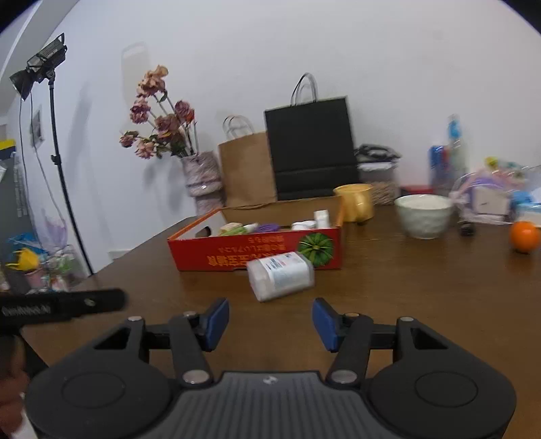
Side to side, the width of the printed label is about 0.055 m.
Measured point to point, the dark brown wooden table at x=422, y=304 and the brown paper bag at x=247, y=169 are 0.692 m apart.
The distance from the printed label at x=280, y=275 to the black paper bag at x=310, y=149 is 0.478 m.
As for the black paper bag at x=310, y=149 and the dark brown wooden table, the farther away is the black paper bag.
